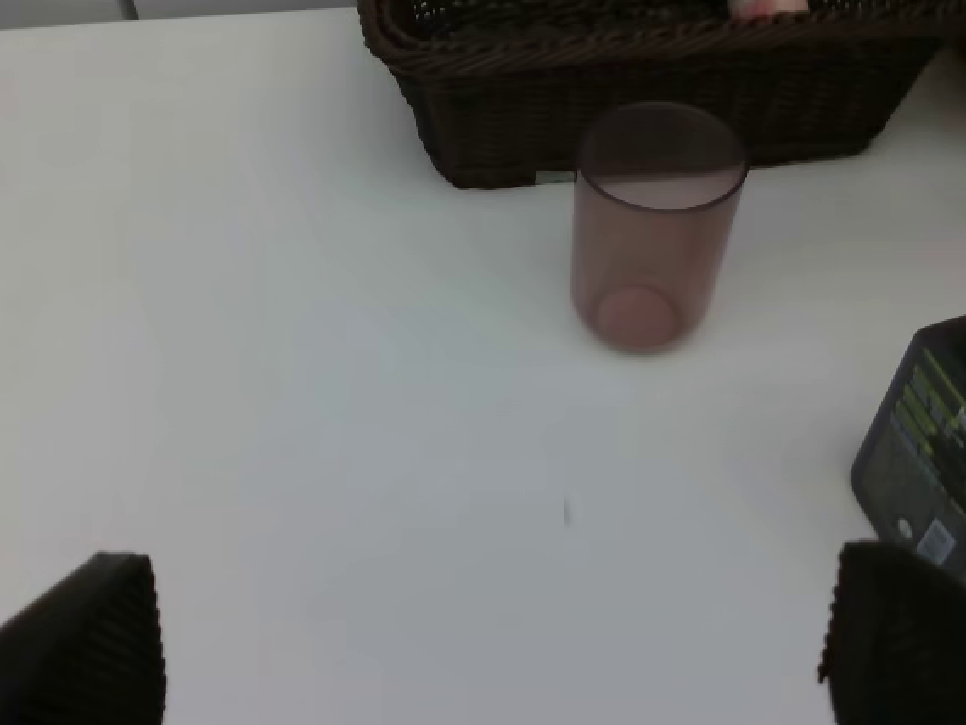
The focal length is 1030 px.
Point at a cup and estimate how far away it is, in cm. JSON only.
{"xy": [656, 231], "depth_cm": 40.9}
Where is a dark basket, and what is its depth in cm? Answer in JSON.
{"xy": [506, 119], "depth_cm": 51.0}
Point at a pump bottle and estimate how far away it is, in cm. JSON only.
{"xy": [937, 459], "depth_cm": 36.3}
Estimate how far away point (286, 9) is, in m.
0.707
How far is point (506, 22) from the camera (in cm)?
65.7
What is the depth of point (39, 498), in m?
0.440
